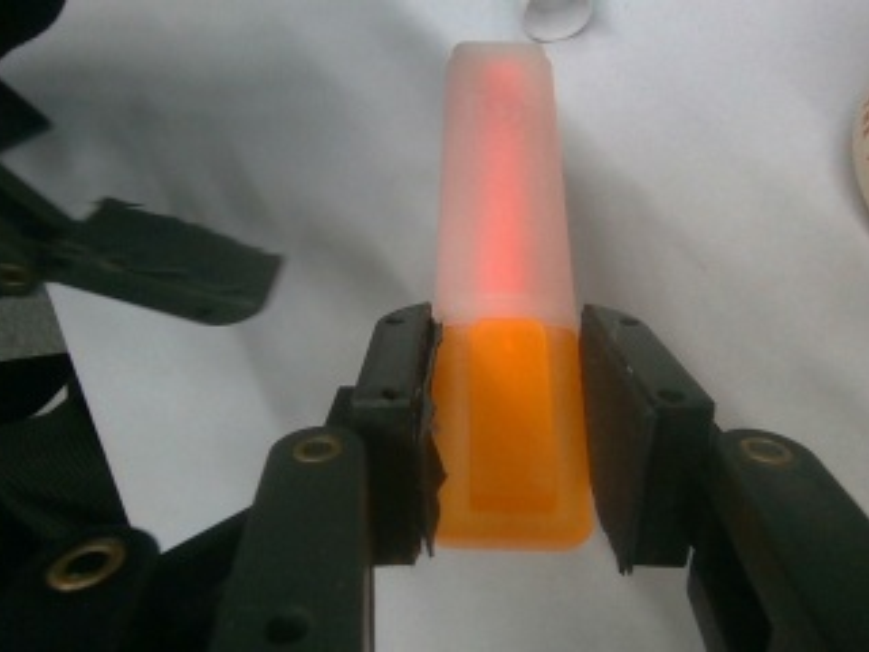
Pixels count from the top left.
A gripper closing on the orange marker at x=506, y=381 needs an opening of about 2.1 cm.
